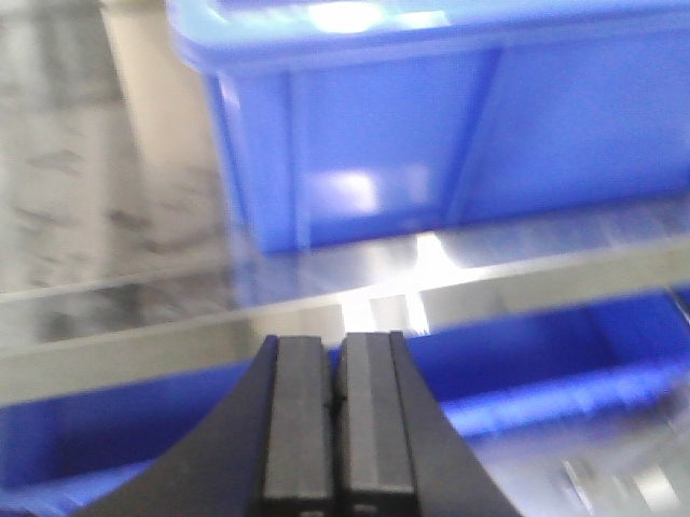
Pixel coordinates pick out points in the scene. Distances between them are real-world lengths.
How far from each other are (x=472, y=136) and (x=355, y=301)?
11.5 cm

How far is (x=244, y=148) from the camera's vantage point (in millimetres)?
270

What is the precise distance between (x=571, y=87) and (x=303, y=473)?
0.879ft

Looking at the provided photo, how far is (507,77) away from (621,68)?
65mm

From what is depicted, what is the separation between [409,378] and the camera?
10.0 cm

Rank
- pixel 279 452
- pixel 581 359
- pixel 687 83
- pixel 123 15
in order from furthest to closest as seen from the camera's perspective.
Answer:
pixel 581 359
pixel 123 15
pixel 687 83
pixel 279 452

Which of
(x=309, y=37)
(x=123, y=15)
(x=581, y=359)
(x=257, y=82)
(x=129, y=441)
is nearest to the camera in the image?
(x=309, y=37)

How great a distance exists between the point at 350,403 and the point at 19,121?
434mm

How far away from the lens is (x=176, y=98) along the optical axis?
1.480 feet

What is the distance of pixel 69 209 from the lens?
0.366m

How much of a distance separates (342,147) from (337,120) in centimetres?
1.8

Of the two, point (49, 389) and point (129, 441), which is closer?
point (49, 389)

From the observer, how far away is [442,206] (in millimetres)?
337

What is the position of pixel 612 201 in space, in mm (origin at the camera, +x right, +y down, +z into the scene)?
(194, -24, 370)

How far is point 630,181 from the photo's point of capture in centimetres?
36.0

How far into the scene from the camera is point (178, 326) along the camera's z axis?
0.971 feet

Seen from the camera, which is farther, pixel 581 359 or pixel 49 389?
pixel 581 359

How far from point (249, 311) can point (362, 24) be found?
0.542 feet

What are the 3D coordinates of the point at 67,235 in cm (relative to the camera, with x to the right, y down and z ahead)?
(-17.2, -0.1, 35.1)

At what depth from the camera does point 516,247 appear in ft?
1.103

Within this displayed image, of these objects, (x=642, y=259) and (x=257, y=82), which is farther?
(x=642, y=259)

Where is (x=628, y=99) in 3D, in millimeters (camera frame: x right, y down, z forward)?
(164, -76, 298)

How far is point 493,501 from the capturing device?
0.068 m
